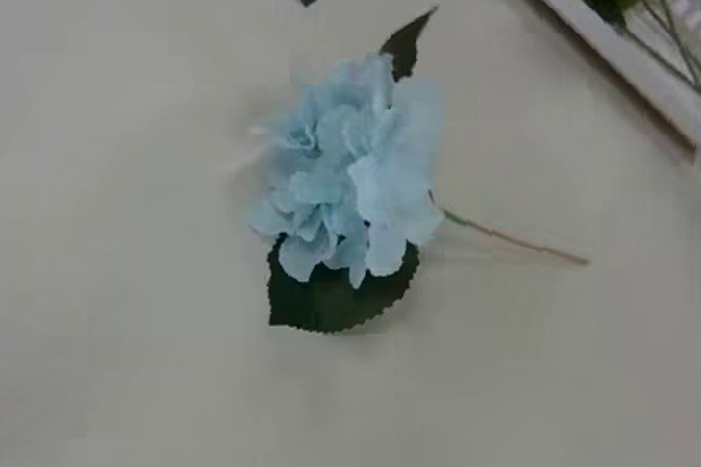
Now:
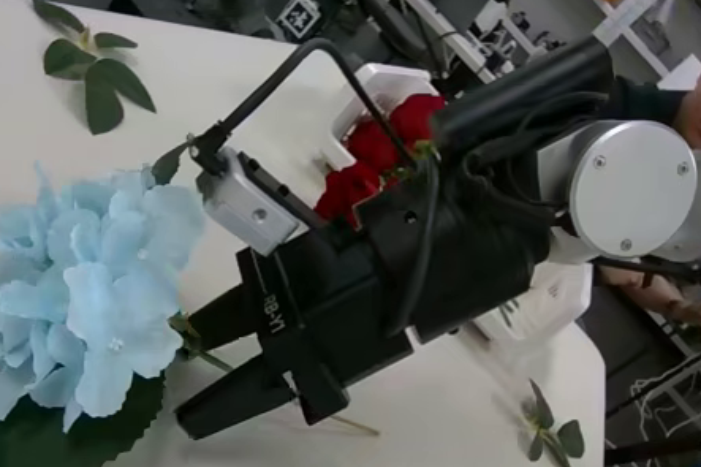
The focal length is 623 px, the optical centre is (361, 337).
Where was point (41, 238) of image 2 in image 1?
[312, 132]
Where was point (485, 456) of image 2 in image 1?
[690, 274]
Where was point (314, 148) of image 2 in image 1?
out of view
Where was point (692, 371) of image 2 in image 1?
out of view
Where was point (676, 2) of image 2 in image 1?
out of view
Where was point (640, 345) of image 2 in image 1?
out of view
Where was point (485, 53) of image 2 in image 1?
out of view
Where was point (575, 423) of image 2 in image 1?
out of view
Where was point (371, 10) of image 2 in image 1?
out of view
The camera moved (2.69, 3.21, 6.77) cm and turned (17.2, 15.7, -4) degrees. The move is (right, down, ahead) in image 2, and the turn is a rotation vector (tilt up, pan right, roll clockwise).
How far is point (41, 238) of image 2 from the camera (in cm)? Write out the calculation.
Same point in image 1: (312, 132)
Lens distortion: small
Without the rotation = (312, 132) rotated by (-17.2, -15.7, 4) degrees = (147, 312)
Parallax in x = 147 - 41 = 106 px
Pixels from centre = 147 - 361 = -214 px
Depth = (focal length * move right - pixels from centre * move ahead) / parallax = (623 * 2.69 - (-214) * 6.77) / 106 = (1675.87 - (-1448.78)) / 106 = 3124.65 / 106 = 29.5 cm
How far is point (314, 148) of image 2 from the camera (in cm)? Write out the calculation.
Same point in image 1: out of view, so can't triangulate
Depth by eye ~ 74.5 cm
